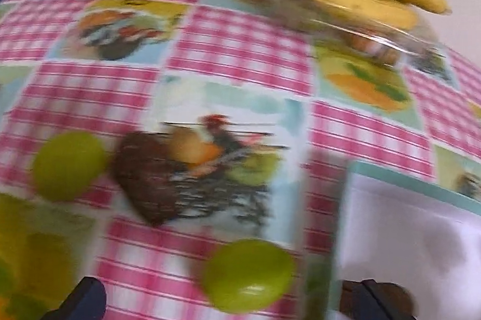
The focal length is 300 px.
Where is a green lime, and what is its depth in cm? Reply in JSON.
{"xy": [247, 275], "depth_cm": 13.9}
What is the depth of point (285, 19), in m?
0.26
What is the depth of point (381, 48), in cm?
25.2
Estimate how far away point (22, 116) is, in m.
0.20
